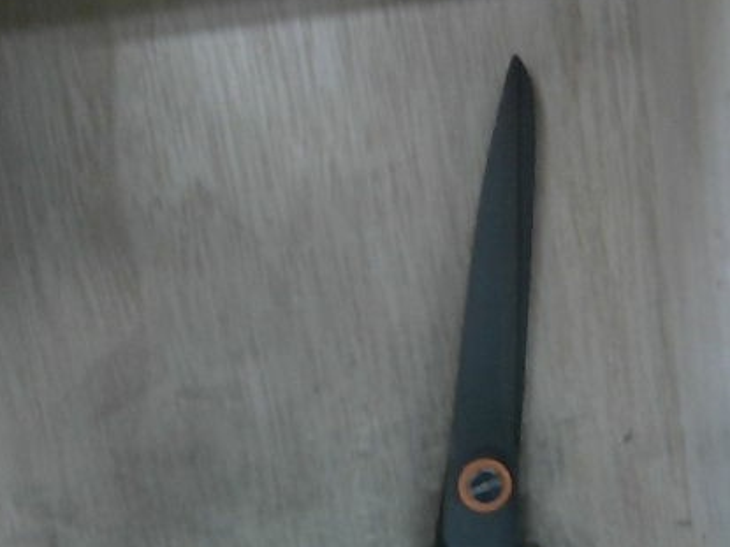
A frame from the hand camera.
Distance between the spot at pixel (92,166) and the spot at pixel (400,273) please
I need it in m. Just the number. 0.061
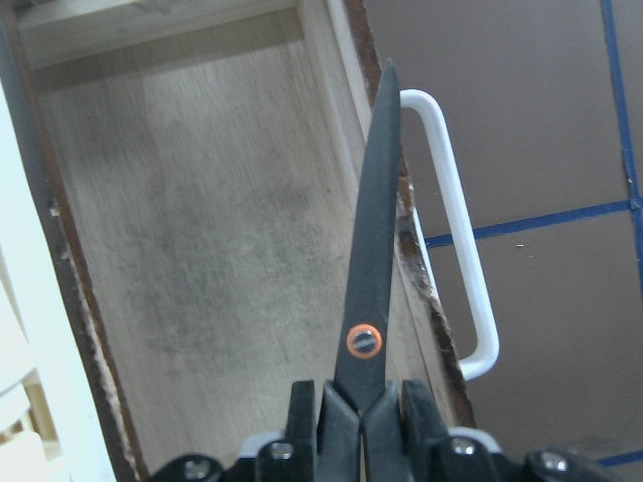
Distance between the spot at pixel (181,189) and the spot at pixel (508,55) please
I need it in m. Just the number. 0.310
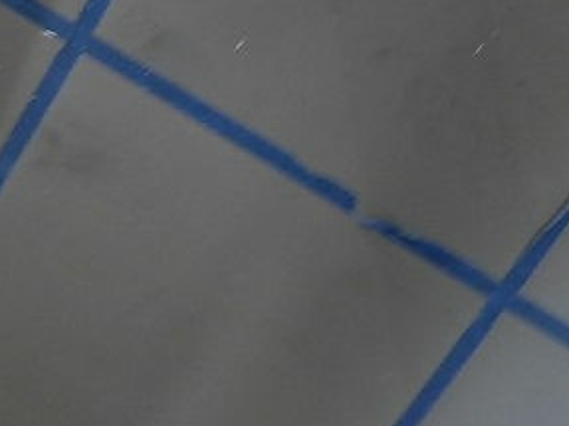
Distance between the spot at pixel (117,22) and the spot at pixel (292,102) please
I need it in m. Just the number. 0.089
